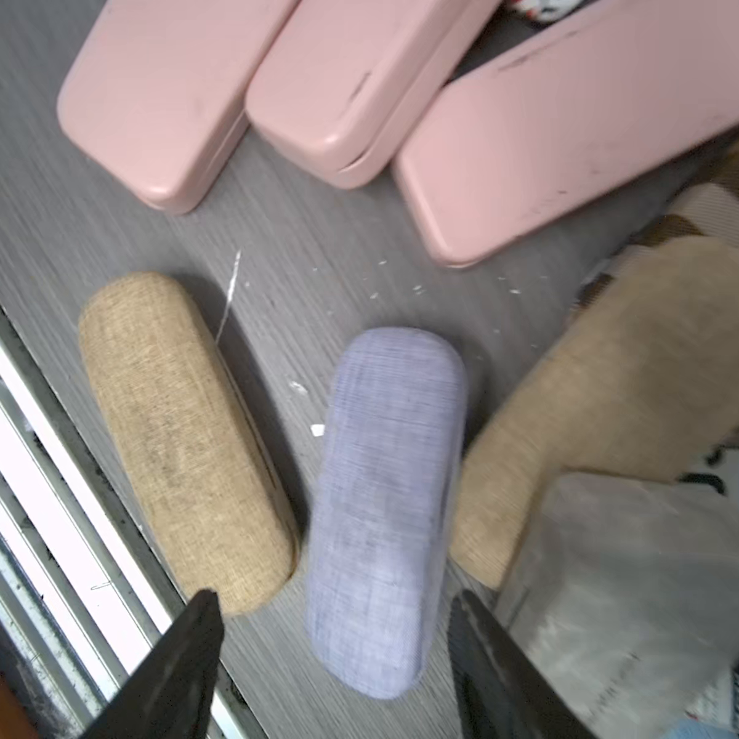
Looking at this frame, how far are the fingertips from the lilac case at (x=387, y=499), in centimetres? Reply in plain English.
Answer:
The separation between the fingertips and the lilac case at (x=387, y=499) measures 8.3 centimeters.
Lateral shift needed to align the end effector with the tan case at (x=181, y=435), in centimetres? Reply in plain English.
Answer:
Measured sideways from the fingers, the position of the tan case at (x=181, y=435) is 7.7 centimeters to the left.
Along the approach direction, how far is the tan case at (x=181, y=435) past the fingertips, in centimetres? Reply in plain English.
Answer:
Only counting the approach direction, the tan case at (x=181, y=435) is forward of the fingertip plane by 9.3 centimeters.
